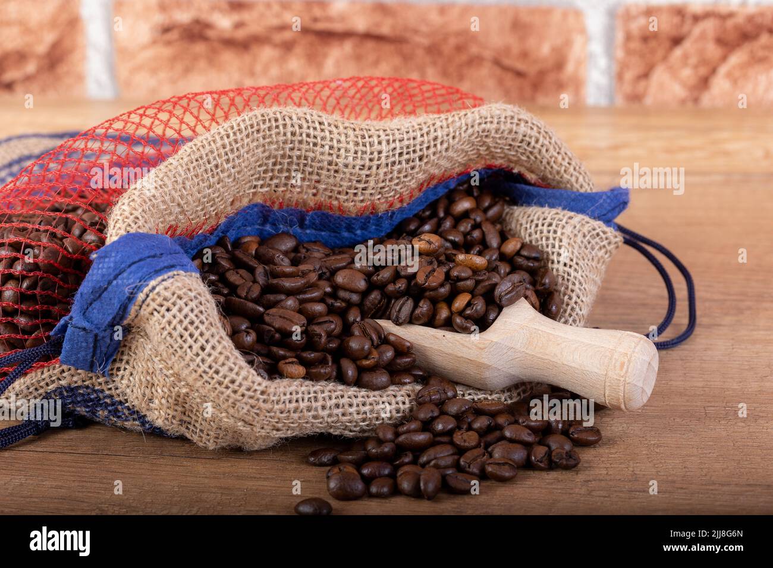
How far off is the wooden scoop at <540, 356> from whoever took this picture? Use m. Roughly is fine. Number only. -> 0.42
